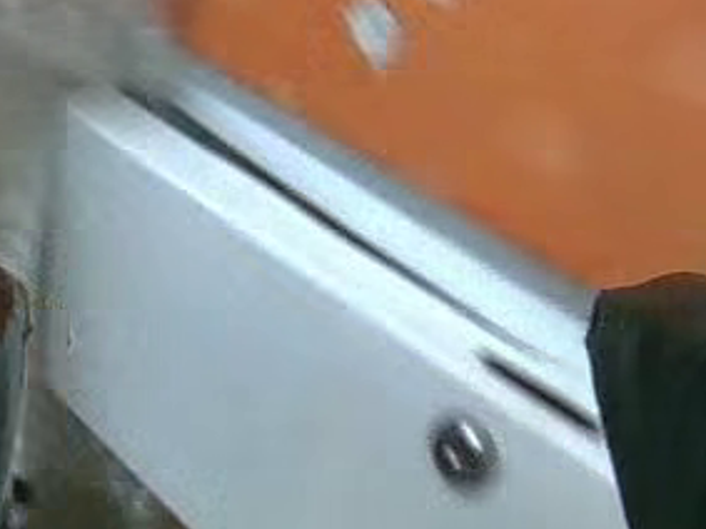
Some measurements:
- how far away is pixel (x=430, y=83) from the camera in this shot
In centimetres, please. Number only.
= 27.9
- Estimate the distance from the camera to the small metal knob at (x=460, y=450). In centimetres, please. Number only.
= 27.5
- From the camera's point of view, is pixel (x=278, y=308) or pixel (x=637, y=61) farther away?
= pixel (x=278, y=308)
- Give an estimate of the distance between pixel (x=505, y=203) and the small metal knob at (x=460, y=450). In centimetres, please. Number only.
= 6.7
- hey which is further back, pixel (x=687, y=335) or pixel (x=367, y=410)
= pixel (x=367, y=410)
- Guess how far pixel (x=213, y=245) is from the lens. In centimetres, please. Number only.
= 31.6
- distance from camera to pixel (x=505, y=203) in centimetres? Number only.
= 27.4
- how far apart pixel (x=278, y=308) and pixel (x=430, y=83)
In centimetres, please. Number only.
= 8.1
